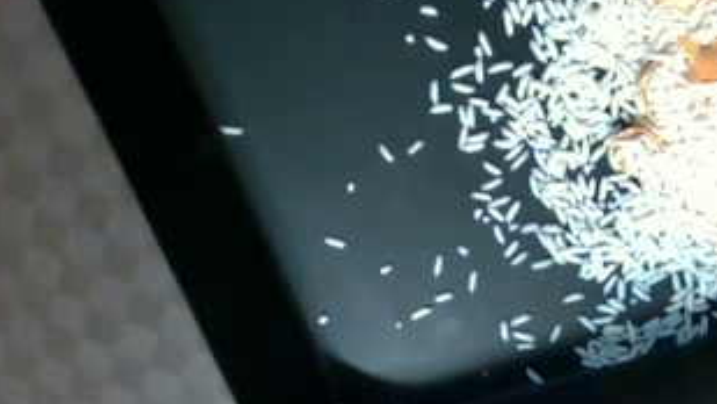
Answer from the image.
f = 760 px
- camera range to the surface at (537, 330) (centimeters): 22.0
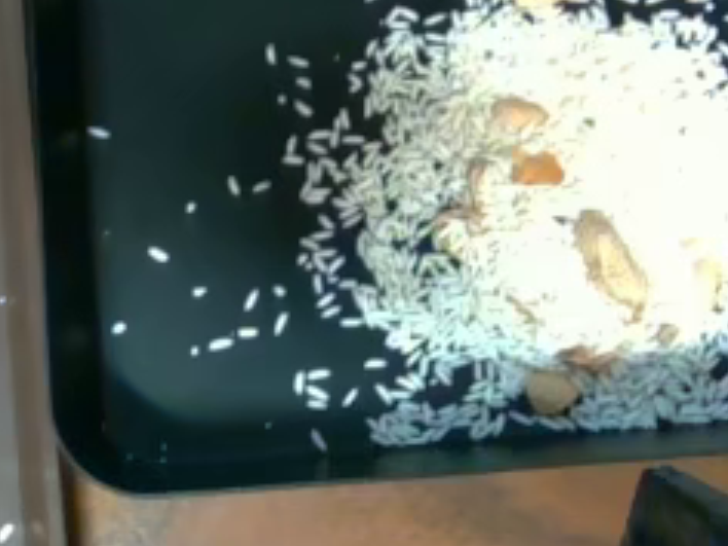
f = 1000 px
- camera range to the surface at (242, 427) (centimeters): 29.9
